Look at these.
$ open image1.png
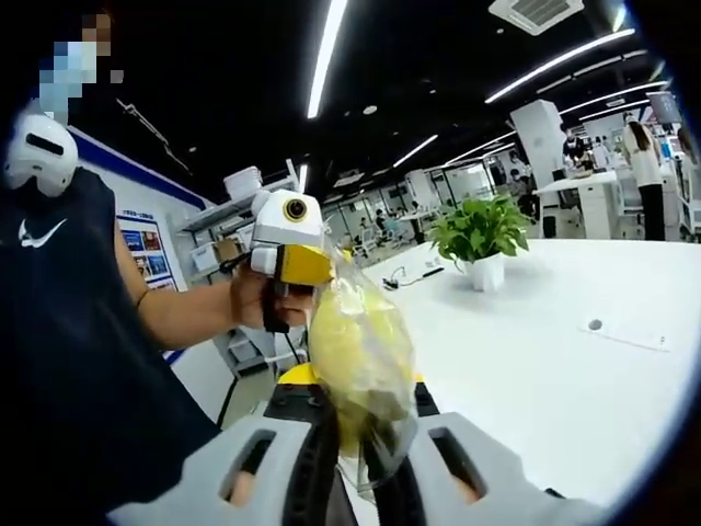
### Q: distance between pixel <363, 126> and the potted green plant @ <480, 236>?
About 3.74 metres

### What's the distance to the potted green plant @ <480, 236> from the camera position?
About 0.62 metres

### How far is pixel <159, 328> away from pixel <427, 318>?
About 0.74 metres

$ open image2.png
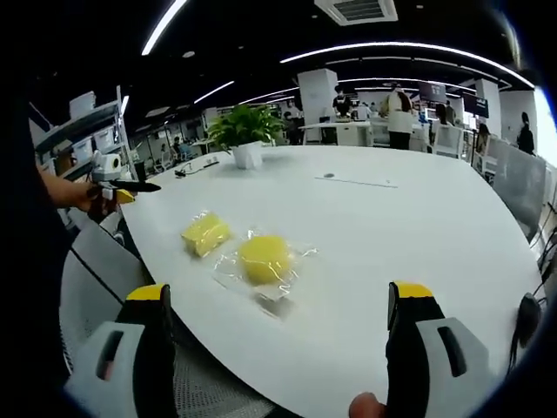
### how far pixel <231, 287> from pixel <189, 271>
About 0.11 metres

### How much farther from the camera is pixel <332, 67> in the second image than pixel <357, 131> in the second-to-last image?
0.74 metres

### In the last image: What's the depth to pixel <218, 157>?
About 1.49 metres

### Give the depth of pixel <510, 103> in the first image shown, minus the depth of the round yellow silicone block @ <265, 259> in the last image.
3.07 metres

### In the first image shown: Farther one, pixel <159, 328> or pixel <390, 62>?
Pixel <390, 62>

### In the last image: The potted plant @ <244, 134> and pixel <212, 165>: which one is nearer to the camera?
The potted plant @ <244, 134>

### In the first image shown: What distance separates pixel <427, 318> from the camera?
About 0.72 metres

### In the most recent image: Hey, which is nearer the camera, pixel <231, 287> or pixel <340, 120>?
Pixel <231, 287>

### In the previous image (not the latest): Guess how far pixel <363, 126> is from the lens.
About 3.60 metres

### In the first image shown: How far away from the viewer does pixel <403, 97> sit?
About 2.89 metres

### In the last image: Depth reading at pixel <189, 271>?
About 0.31 metres

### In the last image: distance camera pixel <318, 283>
About 0.25 metres

